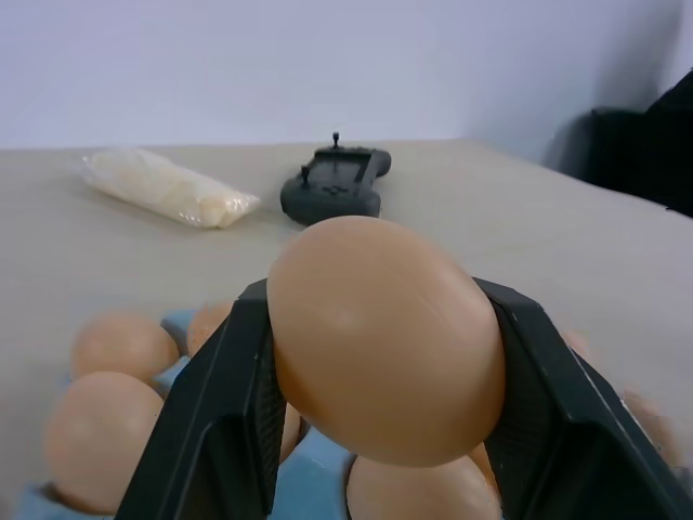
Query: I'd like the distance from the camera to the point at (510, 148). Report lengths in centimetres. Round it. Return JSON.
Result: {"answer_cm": 87}
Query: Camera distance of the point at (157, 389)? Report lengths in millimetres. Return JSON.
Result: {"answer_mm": 165}
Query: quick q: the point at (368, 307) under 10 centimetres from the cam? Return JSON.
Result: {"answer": true}
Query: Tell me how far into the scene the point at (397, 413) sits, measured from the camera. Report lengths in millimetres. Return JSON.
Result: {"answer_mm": 67}
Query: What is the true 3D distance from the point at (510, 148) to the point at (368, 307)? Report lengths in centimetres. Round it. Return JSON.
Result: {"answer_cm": 91}
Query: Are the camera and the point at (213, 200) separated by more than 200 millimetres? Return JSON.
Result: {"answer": true}
